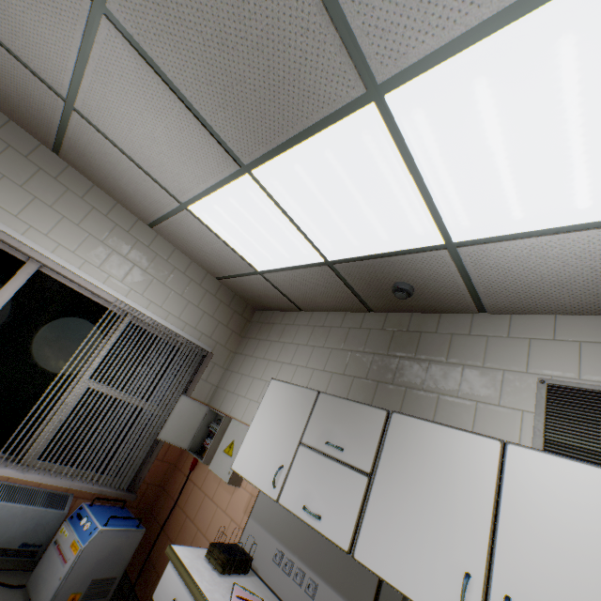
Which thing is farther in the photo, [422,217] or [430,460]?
[422,217]

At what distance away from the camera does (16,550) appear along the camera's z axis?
8.39 ft

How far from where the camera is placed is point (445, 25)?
1.03 metres

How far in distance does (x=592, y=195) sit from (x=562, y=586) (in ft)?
5.11

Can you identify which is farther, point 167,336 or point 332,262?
point 167,336

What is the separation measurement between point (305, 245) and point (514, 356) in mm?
1698

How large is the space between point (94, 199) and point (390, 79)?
3.12 m

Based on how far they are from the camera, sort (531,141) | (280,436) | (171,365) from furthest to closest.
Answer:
(171,365) > (280,436) > (531,141)

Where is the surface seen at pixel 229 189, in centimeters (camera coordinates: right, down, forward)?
(-54, -84, 227)

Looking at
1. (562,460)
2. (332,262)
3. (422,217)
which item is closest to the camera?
(562,460)

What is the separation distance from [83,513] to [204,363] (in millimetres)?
1760

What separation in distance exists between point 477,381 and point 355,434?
0.93 m

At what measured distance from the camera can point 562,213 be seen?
1.42 m

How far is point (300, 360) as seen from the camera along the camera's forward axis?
10.8ft

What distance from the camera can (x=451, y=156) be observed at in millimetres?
1401

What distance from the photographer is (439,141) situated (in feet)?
4.48

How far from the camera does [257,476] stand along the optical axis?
2.25 meters

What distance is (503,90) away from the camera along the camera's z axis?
44.0 inches

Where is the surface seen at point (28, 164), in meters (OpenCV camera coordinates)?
(-2.50, -1.25, 2.76)

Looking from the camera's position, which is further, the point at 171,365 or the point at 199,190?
the point at 171,365

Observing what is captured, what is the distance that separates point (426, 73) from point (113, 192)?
307cm

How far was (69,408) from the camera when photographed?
3.02 meters

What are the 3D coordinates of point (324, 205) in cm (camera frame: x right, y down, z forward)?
(16, -64, 201)
